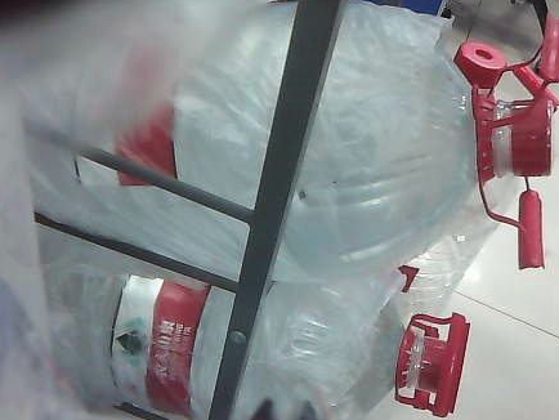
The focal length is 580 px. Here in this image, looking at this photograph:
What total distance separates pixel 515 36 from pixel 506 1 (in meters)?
0.197

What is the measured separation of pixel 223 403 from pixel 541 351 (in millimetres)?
612

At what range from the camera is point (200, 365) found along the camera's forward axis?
591 mm

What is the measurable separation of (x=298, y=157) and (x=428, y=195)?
13.2 cm

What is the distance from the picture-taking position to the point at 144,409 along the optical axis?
64.9cm

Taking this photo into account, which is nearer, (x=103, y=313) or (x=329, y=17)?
(x=329, y=17)

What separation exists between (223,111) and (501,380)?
68.0 cm

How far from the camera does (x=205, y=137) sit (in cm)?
40.3

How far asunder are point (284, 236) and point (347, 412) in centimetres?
27.9

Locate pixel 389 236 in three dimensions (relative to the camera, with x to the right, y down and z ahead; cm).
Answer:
(7.9, 1.9, 41.5)

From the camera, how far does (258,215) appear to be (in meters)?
0.356

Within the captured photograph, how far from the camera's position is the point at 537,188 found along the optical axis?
3.837 feet

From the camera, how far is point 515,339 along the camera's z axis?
0.920m

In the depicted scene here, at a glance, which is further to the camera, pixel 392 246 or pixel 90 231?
pixel 90 231

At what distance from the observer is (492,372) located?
874 mm

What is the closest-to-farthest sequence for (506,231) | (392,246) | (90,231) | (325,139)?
(325,139) → (392,246) → (90,231) → (506,231)

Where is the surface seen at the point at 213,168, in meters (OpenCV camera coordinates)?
(-0.045, -0.028, 0.401)

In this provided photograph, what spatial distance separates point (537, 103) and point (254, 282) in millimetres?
235

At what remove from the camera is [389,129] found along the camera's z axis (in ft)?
1.254

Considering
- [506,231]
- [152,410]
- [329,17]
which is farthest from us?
[506,231]

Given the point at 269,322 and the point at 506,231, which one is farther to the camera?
the point at 506,231

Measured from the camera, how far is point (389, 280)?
0.628 m

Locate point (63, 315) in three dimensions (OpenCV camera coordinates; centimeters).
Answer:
(-21.8, 10.6, 63.0)
